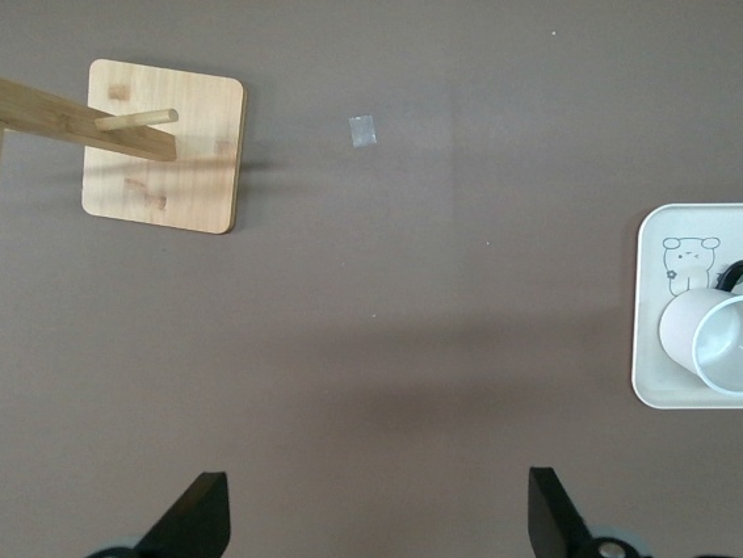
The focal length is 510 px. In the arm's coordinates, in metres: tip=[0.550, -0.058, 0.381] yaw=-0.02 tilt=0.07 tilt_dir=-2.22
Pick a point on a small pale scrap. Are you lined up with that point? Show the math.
Small pale scrap: at (361, 125)
Spot straight below the gripper: (420, 293)
Gap right in the picture ~ -0.059 m
Gap up in the picture ~ 0.176 m
Picture right, in the arm's axes = (cos(yaw), sin(yaw)) = (cos(-0.02), sin(-0.02)) = (1.000, -0.020)
Picture up, in the arm's axes = (-sin(yaw), cos(yaw)) = (0.020, 1.000)
Move = gap right * picture right + gap up * picture up = -0.059 * (1.000, -0.020) + 0.176 * (0.020, 1.000) = (-0.055, 0.177) m
New position = tip + move = (0.550, -0.058) + (-0.055, 0.177) = (0.495, 0.119) m
Length of the move = sqrt((-0.055)**2 + 0.177**2) = 0.185 m
Lined up (within 0.02 m)? 0.185 >= 0.02, so no
